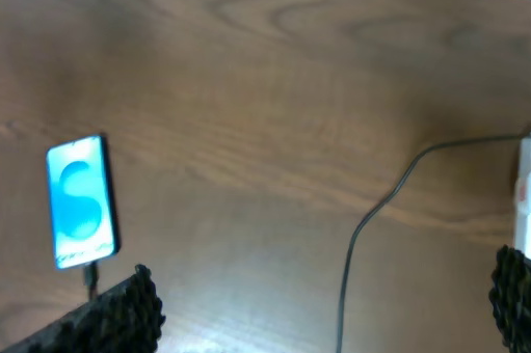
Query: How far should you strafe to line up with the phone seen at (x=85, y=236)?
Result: From here, 0.278 m left.
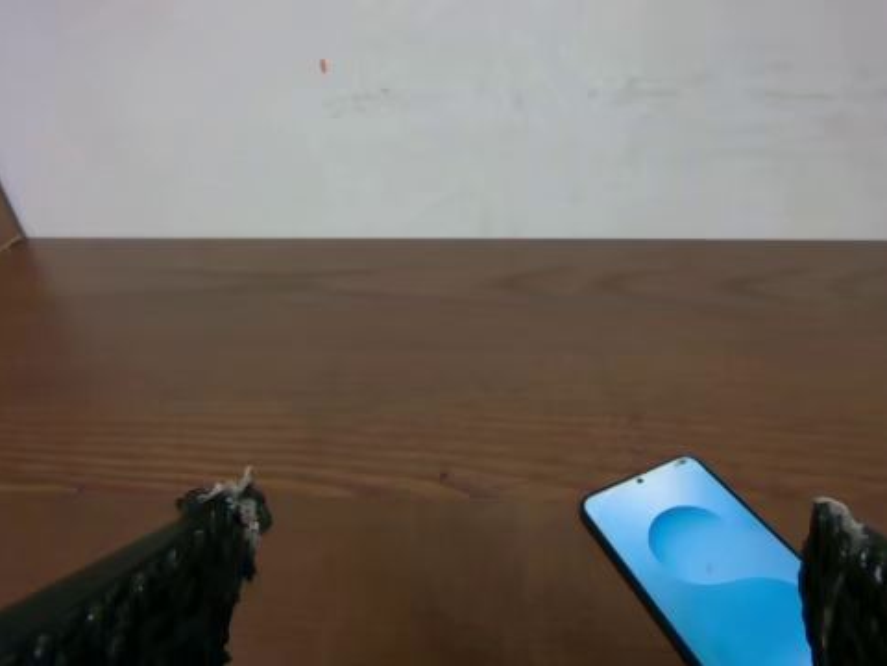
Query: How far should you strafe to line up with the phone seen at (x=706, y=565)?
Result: From here, 0.080 m right.
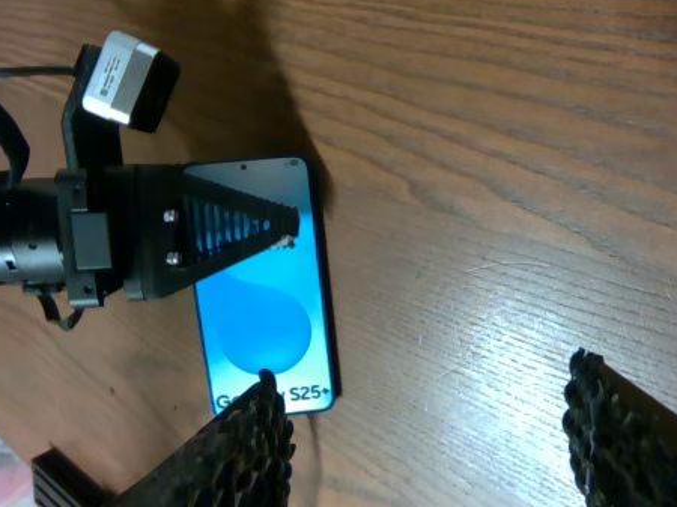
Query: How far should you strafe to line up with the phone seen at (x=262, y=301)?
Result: From here, 0.089 m left.
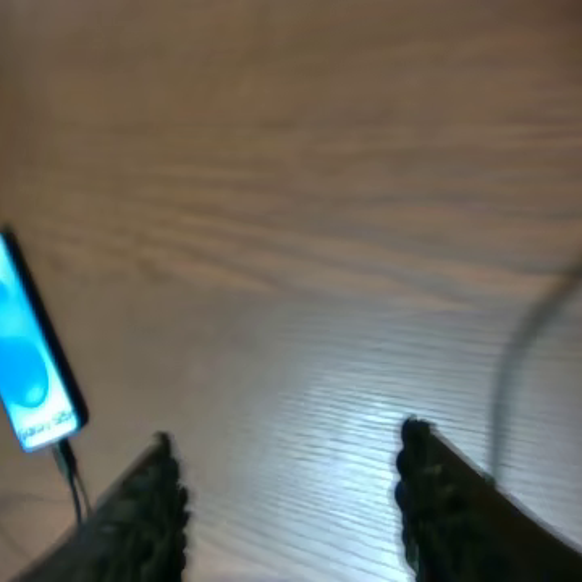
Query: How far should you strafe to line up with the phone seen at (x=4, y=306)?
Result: From here, 0.203 m left.
